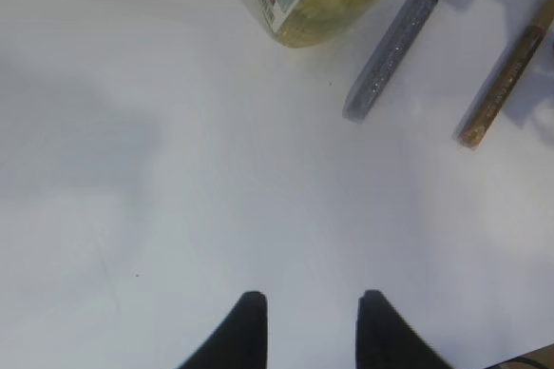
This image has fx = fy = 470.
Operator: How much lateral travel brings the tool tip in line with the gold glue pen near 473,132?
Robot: Measured sideways from the fingers, the position of the gold glue pen near 473,132 is 11.7 cm to the right.
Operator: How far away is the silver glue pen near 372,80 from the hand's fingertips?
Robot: The separation between the fingertips and the silver glue pen near 372,80 measures 22.8 cm.
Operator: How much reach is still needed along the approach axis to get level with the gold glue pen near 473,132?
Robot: Ignoring sideways offset, the gold glue pen near 473,132 is ahead of the fingertips along the tool axis by 23.0 cm.
